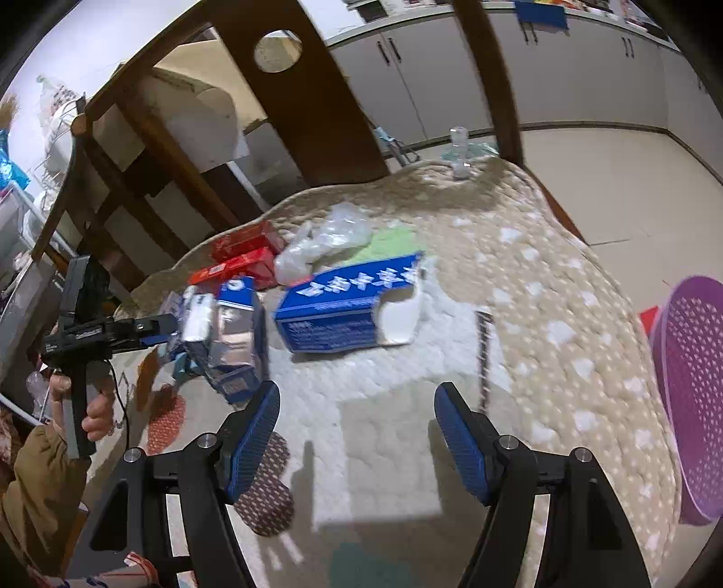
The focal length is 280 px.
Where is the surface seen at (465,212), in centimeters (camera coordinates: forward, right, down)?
(23.8, 10.5, -9.4)

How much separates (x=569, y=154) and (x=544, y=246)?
126.8cm

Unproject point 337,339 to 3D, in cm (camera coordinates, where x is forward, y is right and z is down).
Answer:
(18.8, -1.2, 1.9)

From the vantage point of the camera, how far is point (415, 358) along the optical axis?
0.574 feet

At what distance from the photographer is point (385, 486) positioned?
0.132 meters

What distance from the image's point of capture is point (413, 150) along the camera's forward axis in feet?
4.365

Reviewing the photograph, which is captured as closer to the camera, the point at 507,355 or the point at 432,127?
the point at 507,355

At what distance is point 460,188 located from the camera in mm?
264

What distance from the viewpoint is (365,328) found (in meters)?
0.181

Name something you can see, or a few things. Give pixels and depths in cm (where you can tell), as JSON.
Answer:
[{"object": "torn blue box", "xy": [343, 311], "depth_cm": 17.6}, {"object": "clear plastic bag", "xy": [326, 239]}, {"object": "thin dark strip", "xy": [483, 357], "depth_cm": 15.4}, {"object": "purple perforated basket", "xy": [691, 393]}, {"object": "clear bottle", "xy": [460, 151]}]

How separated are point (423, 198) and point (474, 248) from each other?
107mm

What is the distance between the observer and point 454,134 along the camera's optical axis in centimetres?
30.9

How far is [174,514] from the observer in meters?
0.162

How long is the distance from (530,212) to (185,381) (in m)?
0.386

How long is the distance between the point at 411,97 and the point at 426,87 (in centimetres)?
10.1

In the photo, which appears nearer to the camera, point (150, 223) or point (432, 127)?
point (150, 223)

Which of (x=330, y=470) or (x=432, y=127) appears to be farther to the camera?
(x=432, y=127)

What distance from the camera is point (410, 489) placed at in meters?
0.126
